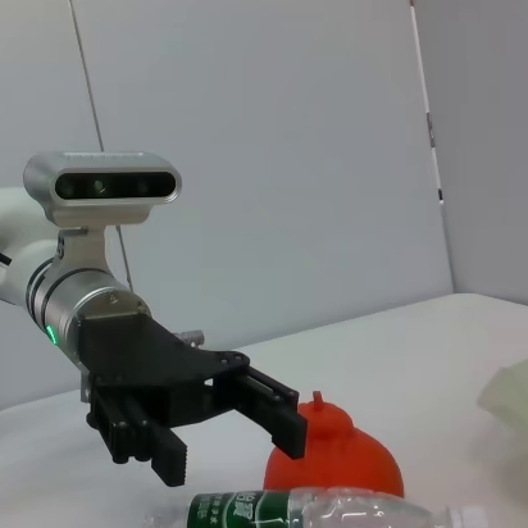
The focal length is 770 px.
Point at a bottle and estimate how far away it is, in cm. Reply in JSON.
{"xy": [344, 522], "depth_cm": 39.7}
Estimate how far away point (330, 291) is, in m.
0.957
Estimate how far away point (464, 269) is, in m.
0.974
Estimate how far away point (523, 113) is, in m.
0.808
